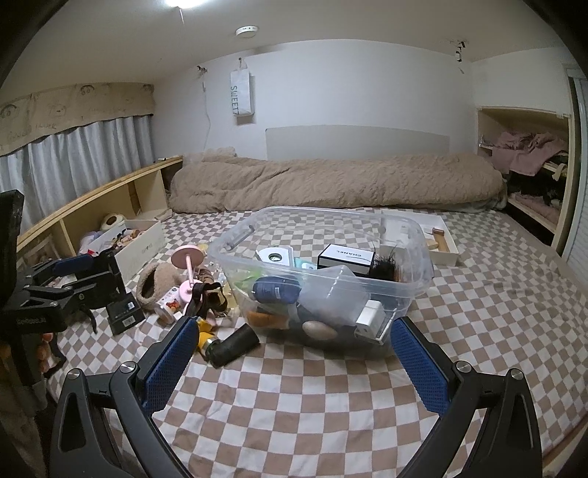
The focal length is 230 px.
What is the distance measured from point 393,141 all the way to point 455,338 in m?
1.082

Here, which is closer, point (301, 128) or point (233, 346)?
point (233, 346)

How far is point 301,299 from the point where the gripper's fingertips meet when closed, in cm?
23.0

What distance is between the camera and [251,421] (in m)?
0.276

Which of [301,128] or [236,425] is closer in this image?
[236,425]

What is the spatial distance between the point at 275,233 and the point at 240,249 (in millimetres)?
91

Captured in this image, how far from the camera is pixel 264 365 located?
0.378 meters

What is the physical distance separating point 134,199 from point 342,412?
1503mm

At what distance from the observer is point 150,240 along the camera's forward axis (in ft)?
2.517

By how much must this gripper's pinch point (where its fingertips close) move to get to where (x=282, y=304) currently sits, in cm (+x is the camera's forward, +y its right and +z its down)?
(24.8, -2.6, 5.2)

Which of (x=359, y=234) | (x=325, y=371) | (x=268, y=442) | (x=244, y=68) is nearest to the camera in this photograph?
(x=268, y=442)

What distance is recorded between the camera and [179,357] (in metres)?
0.085

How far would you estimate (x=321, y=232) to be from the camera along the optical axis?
0.500 m

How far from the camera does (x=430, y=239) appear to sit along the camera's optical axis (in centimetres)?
70.2

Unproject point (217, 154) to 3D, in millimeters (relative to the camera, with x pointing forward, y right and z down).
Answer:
(1167, -459, -565)

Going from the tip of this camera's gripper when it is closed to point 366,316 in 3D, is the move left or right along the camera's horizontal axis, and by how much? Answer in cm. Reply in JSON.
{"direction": "right", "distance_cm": 10.5}

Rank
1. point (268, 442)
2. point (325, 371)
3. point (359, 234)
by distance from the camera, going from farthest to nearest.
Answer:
point (359, 234), point (325, 371), point (268, 442)

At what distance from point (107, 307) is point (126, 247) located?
27.3cm

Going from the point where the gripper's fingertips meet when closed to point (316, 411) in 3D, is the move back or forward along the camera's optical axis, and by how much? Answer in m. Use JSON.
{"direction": "forward", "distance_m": 0.159}

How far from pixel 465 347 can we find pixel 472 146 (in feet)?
4.151

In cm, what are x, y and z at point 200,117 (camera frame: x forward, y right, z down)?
(116.9, -61.4, -86.3)

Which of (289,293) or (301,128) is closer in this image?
(289,293)

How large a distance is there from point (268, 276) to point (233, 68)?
133.4 centimetres

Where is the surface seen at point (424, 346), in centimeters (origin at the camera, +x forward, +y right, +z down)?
(8.1, 5.5, 4.1)

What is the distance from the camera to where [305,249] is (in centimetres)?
52.5

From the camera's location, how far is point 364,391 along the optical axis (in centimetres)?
31.0

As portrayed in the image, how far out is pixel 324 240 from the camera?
19.84 inches
